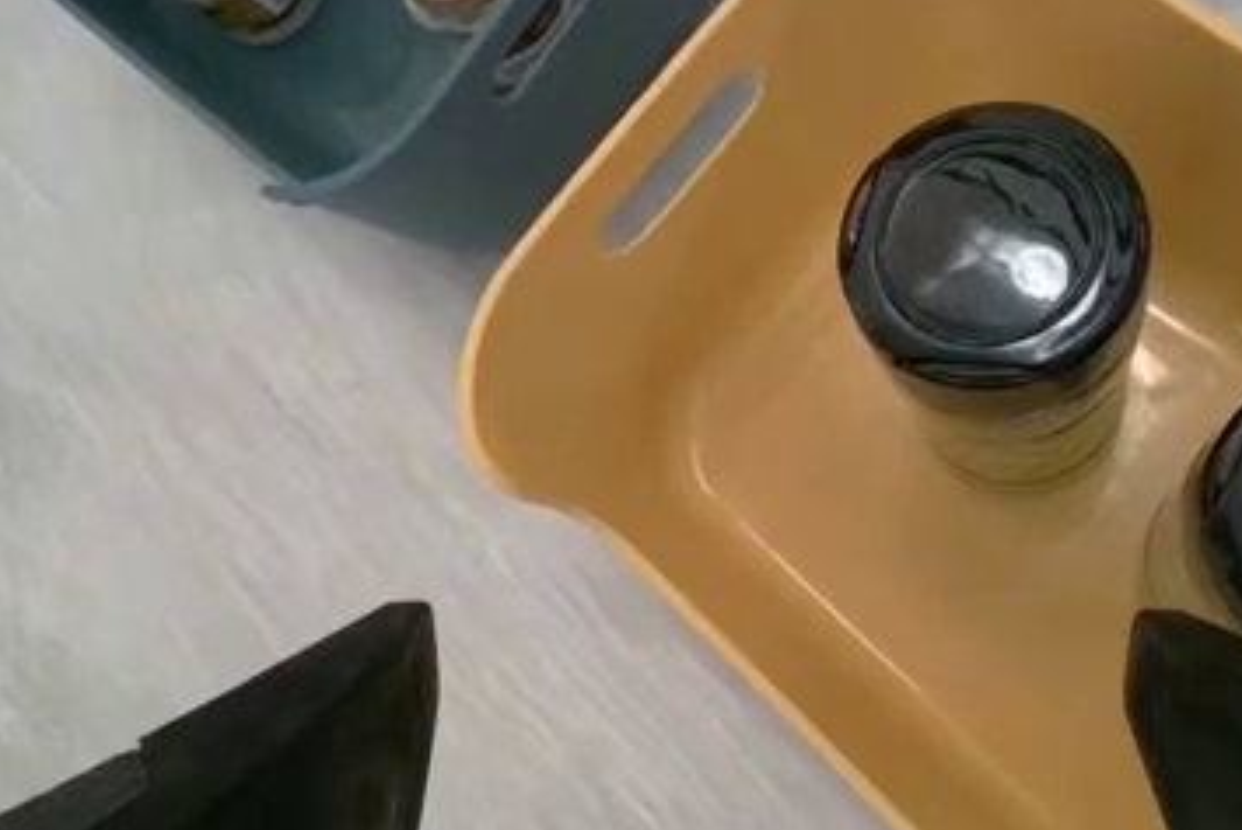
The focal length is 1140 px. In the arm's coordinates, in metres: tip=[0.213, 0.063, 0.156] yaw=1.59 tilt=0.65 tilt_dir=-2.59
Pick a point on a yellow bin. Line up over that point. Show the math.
Yellow bin: pixel (914, 597)
Where the gripper would land: (976, 665)
Offset right in the image ≈ -0.013 m
Offset up in the image ≈ 0.015 m
Image right, in the arm's axes = (cos(yaw), sin(yaw)) = (cos(1.59), sin(1.59)) = (-0.019, 1.000)
Image up, in the arm's axes = (-sin(yaw), cos(yaw)) = (-1.000, -0.019)
Move = offset right · image right + offset up · image up = -0.013 · (-0.019, 1.000) + 0.015 · (-1.000, -0.019) = (-0.015, -0.013) m
New position = tip + move = (0.213, 0.063) + (-0.015, -0.013) = (0.198, 0.050) m
Length of the move = √((-0.015)² + (-0.013)²) = 0.01985 m
Lined up already (within 0.02 m)? 0.01985 < 0.02, so yes
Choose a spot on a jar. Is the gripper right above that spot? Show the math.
Jar: pixel (998, 222)
Where the gripper would land: (976, 665)
Offset right in the image ≈ 0.018 m
Offset up in the image ≈ 0.061 m
Image right, in the arm's axes = (cos(yaw), sin(yaw)) = (cos(1.59), sin(1.59)) = (-0.019, 1.000)
Image up, in the arm's axes = (-sin(yaw), cos(yaw)) = (-1.000, -0.019)
Move = offset right · image right + offset up · image up = 0.018 · (-0.019, 1.000) + 0.061 · (-1.000, -0.019) = (-0.061, 0.017) m
New position = tip + move = (0.213, 0.063) + (-0.061, 0.017) = (0.152, 0.080) m
Length of the move = √((-0.061)² + 0.017²) = 0.063 m
Lined up (within 0.02 m)? 0.063 ≥ 0.02, so no
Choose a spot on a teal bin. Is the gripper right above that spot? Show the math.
Teal bin: pixel (425, 131)
Where the gripper would land: (976, 665)
Offset right in the image ≈ -0.098 m
Offset up in the image ≈ 0.109 m
Image right, in the arm's axes = (cos(yaw), sin(yaw)) = (cos(1.59), sin(1.59)) = (-0.019, 1.000)
Image up, in the arm's axes = (-sin(yaw), cos(yaw)) = (-1.000, -0.019)
Move = offset right · image right + offset up · image up = -0.098 · (-0.019, 1.000) + 0.109 · (-1.000, -0.019) = (-0.107, -0.100) m
New position = tip + move = (0.213, 0.063) + (-0.107, -0.100) = (0.106, -0.037) m
Length of the move = √((-0.107)² + (-0.100)²) = 0.146 m
Lined up (within 0.02 m)? 0.146 ≥ 0.02, so no
